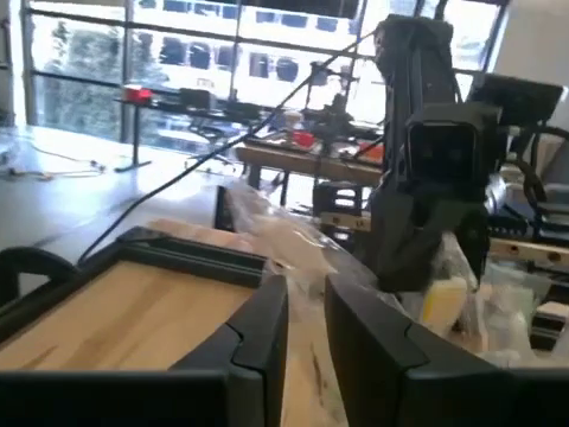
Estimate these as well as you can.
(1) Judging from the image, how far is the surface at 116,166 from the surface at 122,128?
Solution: 0.54 metres.
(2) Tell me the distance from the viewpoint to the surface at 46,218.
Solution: 2.69 metres.
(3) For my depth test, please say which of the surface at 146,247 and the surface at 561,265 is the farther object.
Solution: The surface at 146,247.
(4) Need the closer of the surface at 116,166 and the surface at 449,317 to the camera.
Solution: The surface at 449,317.
